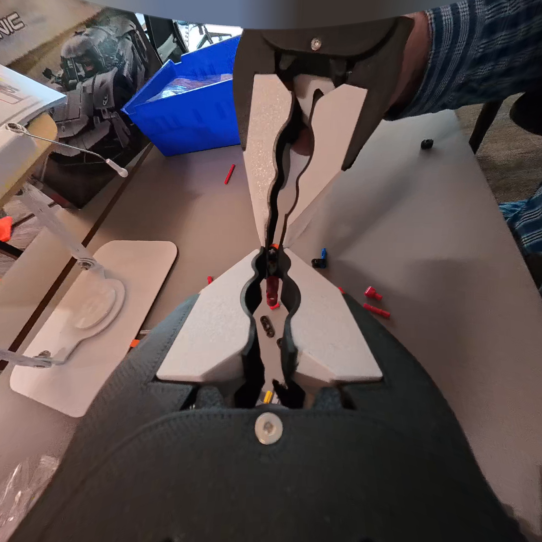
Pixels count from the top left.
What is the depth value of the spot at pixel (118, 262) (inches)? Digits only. 13.6
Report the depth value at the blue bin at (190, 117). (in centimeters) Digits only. 39.8
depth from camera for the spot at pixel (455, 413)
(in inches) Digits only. 6.3
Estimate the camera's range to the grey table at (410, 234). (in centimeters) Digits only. 23.9
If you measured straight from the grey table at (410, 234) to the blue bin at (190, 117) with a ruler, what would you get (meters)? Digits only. 0.401
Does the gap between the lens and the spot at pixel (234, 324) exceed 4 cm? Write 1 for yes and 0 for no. 1
